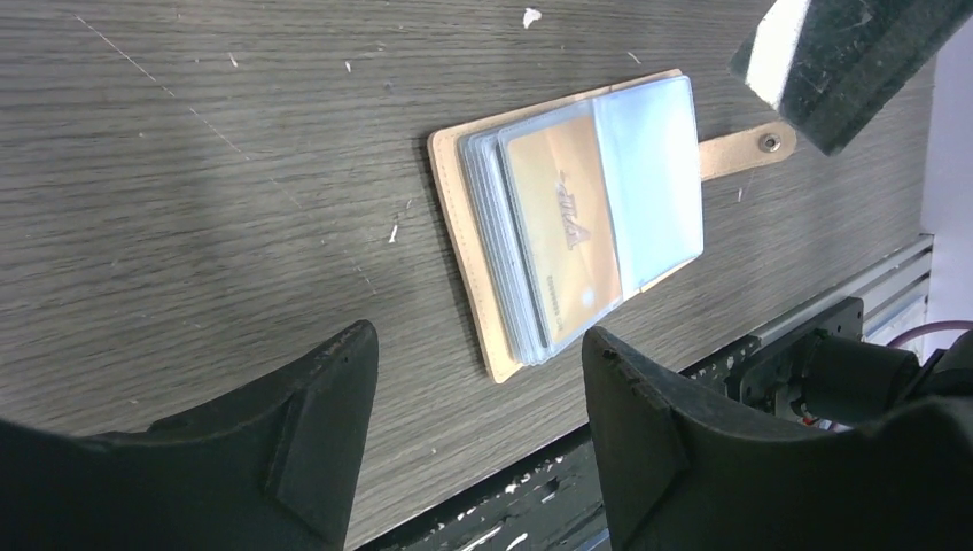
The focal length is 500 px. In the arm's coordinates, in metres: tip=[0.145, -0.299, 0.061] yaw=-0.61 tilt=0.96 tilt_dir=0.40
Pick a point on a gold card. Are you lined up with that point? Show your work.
Gold card: pixel (552, 154)
Where the gripper would land if lowered vertically: (405, 315)
Offset right in the picture ~ 0.056 m
Offset up in the picture ~ 0.061 m
Picture right, in the arm's axes = (cos(yaw), sin(yaw)) = (cos(-0.61), sin(-0.61)) = (0.820, -0.573)
Picture up, in the arm's axes = (-sin(yaw), cos(yaw)) = (0.573, 0.820)
Move = offset right * picture right + offset up * picture up = 0.056 * (0.820, -0.573) + 0.061 * (0.573, 0.820) = (0.081, 0.018) m
Target = tip + move = (0.145, -0.299) + (0.081, 0.018) = (0.226, -0.281) m
Length of the move = sqrt(0.081**2 + 0.018**2) = 0.083 m
Lined up (within 0.02 m)? 0.083 >= 0.02, so no
